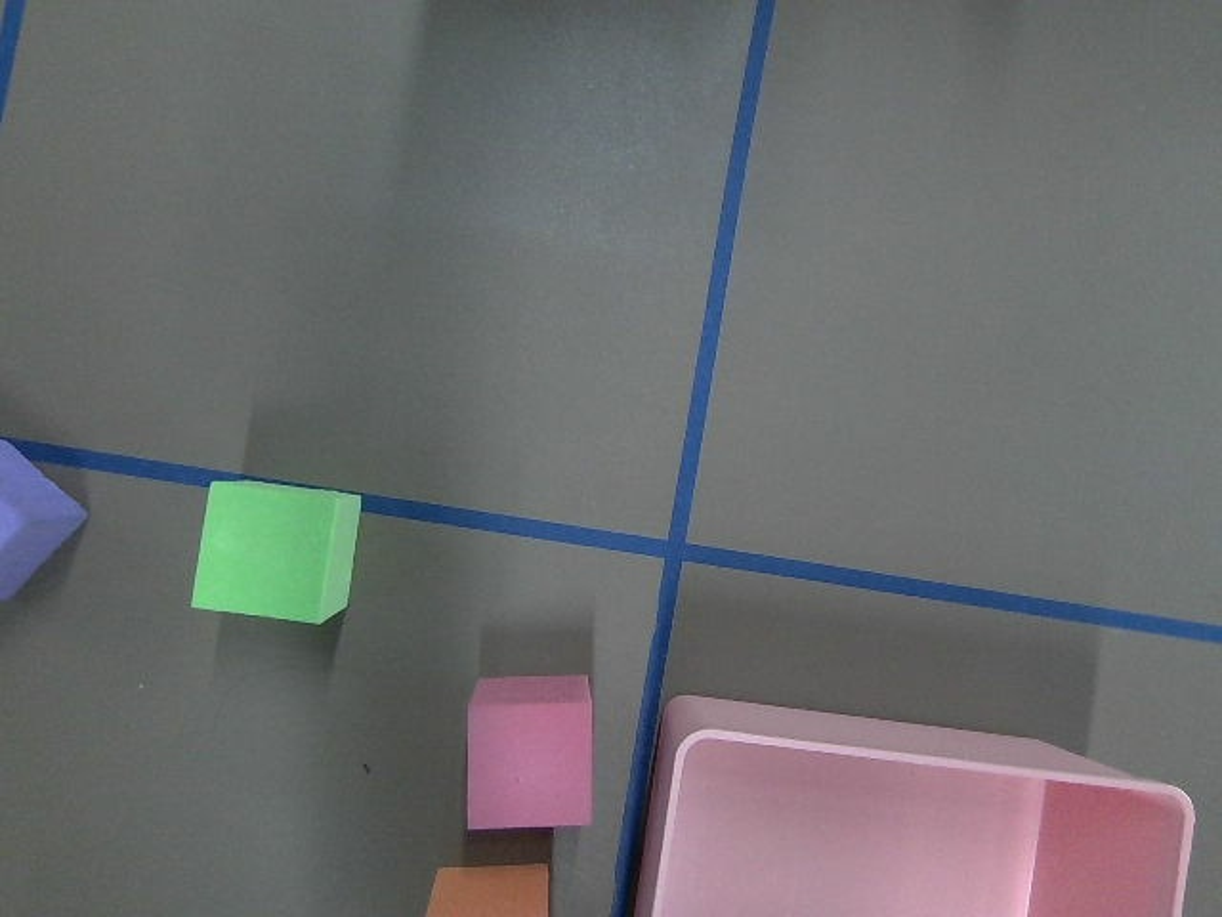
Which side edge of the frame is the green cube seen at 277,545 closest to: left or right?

Left

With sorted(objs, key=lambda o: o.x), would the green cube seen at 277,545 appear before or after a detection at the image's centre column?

Before

